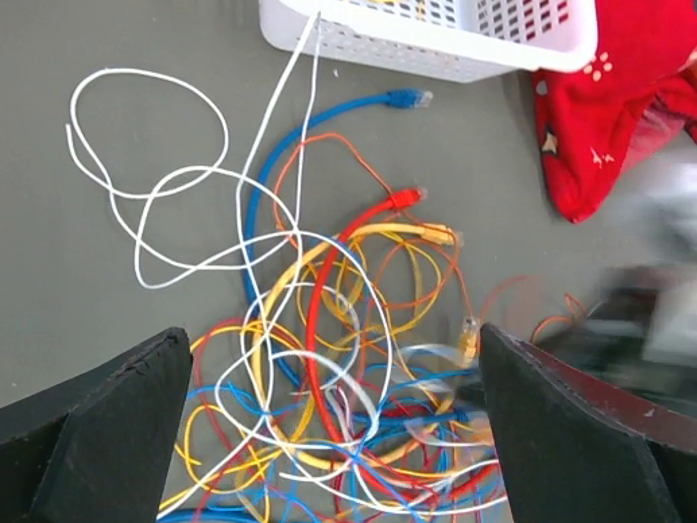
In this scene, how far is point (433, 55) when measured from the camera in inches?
15.26

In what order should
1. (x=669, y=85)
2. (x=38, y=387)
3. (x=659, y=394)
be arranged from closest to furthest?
(x=659, y=394) → (x=38, y=387) → (x=669, y=85)

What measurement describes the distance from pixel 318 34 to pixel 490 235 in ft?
0.71

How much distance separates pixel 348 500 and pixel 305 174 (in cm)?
23.3

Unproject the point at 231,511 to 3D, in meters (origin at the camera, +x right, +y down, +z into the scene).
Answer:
(-0.074, 0.157, 0.324)

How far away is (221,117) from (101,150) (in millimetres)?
83

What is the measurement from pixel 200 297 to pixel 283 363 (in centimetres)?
7.1

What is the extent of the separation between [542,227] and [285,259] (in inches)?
9.82

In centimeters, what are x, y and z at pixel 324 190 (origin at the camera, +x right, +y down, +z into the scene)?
(-1.8, -5.2, 39.3)

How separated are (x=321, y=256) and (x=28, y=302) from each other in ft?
0.62

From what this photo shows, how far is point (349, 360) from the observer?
0.38 m

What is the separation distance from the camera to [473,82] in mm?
477

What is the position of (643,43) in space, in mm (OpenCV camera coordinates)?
(250, -185, 455)

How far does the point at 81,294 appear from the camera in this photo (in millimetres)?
310

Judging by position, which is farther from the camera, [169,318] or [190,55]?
[190,55]

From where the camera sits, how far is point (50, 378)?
11.62 inches

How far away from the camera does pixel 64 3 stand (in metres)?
0.33

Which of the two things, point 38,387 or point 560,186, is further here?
point 560,186

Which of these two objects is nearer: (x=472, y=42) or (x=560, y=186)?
(x=472, y=42)

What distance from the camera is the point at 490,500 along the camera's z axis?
0.41 m

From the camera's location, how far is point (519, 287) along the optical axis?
1.506 feet

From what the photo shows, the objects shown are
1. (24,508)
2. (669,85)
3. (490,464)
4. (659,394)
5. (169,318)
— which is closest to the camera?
(24,508)

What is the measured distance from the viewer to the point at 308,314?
35.4cm
